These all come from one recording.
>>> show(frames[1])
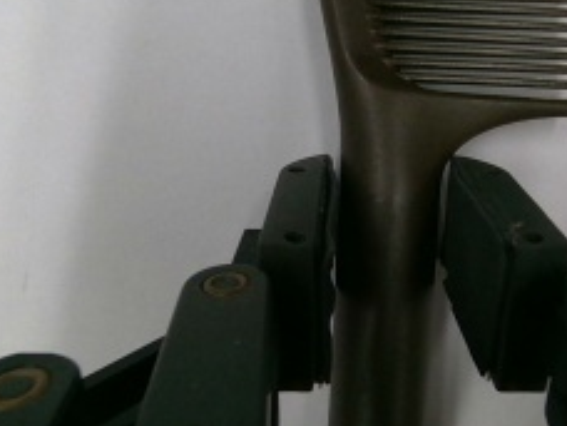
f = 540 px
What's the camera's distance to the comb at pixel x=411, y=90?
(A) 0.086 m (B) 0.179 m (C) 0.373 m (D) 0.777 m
(A) 0.086 m
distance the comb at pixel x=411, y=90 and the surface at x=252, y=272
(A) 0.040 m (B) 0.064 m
(A) 0.040 m
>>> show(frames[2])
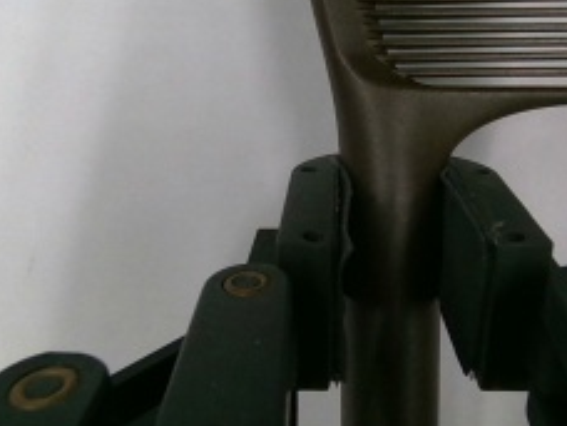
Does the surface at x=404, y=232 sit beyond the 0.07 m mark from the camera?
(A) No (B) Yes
(B) Yes
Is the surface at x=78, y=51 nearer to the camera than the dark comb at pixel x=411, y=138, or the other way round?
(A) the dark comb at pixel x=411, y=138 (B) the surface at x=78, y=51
(A) the dark comb at pixel x=411, y=138
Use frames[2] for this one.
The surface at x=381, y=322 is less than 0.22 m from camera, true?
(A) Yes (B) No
(A) Yes
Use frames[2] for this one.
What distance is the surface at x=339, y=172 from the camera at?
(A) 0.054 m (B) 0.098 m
(B) 0.098 m
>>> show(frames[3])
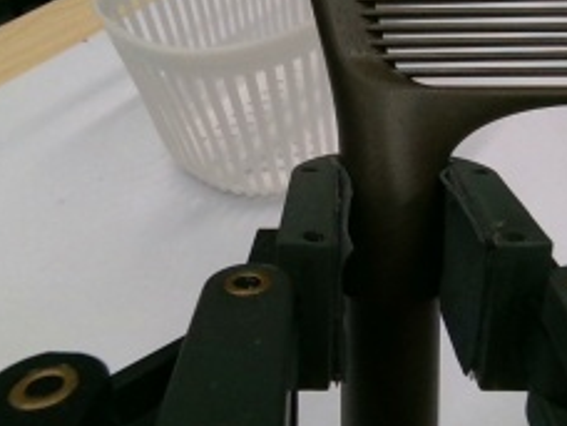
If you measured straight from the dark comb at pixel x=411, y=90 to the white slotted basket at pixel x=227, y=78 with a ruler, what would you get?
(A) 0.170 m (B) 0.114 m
(B) 0.114 m
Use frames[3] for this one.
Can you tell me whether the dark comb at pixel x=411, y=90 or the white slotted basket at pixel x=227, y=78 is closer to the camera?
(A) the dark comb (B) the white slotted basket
(A) the dark comb
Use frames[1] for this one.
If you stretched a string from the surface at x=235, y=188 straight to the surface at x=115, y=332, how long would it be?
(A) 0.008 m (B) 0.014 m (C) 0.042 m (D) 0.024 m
(C) 0.042 m
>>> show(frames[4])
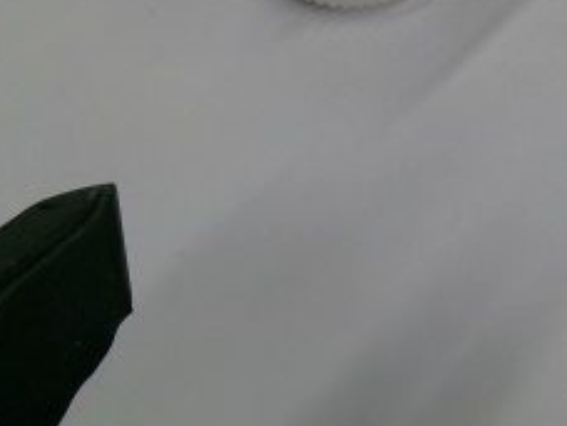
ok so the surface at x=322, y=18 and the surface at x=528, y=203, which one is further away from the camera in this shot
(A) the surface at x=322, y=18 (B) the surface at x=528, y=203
(A) the surface at x=322, y=18
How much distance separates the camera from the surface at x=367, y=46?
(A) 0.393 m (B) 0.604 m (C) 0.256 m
(C) 0.256 m
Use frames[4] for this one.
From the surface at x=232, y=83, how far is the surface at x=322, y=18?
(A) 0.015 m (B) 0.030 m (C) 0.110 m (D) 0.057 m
(D) 0.057 m
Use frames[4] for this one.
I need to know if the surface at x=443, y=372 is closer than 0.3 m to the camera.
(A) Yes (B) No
(A) Yes
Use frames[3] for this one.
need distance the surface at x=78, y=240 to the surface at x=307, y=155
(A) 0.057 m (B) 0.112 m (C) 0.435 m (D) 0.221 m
(B) 0.112 m
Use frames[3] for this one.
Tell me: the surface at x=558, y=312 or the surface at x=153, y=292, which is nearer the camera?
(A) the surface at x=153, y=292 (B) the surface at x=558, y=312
(B) the surface at x=558, y=312
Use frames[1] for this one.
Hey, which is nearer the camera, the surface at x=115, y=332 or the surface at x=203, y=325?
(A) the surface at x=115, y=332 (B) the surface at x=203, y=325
(B) the surface at x=203, y=325
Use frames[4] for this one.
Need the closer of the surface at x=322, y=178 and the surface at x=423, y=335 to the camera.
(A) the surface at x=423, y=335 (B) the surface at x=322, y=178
(A) the surface at x=423, y=335
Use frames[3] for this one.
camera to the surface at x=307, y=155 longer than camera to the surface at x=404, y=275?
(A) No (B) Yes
(B) Yes
